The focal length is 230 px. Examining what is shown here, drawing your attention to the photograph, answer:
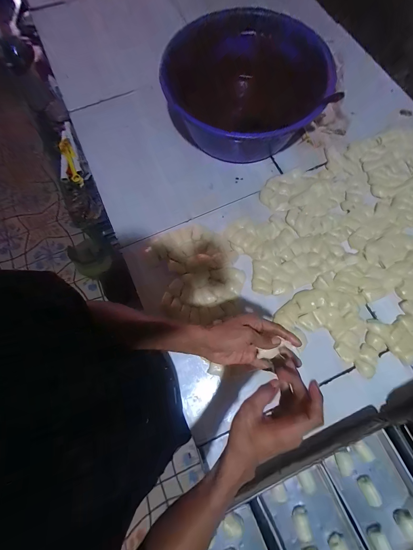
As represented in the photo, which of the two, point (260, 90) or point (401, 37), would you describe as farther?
point (401, 37)

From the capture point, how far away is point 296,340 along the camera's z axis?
358 millimetres

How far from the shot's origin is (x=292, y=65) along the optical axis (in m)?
0.72

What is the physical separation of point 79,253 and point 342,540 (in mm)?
1590

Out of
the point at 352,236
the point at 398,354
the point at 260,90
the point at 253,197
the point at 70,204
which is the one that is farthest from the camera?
the point at 70,204

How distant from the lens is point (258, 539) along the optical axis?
455 millimetres

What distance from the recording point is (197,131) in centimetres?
57.3

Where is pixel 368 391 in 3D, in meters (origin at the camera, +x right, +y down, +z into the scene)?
(0.362, 0.261, 0.513)

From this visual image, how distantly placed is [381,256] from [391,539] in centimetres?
57.2

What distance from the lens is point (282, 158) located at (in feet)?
2.24

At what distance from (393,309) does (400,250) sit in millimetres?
153

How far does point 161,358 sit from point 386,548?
55.5cm

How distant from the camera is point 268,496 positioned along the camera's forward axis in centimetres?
46.0

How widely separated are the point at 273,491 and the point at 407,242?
65.1 centimetres

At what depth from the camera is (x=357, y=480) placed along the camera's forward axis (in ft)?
1.51

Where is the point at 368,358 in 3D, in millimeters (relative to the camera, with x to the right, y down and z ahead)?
(366, 189, 519)

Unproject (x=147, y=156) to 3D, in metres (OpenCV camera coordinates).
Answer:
(-0.256, -0.516, 1.002)

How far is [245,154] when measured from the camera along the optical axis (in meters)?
0.65

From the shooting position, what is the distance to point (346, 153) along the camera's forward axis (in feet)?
2.15

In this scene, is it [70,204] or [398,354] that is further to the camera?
[70,204]

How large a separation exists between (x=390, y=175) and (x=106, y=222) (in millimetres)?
894

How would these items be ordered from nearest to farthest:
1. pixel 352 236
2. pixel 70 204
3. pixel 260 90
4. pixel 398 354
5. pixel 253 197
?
pixel 398 354
pixel 352 236
pixel 253 197
pixel 260 90
pixel 70 204

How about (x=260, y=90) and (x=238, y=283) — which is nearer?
(x=238, y=283)
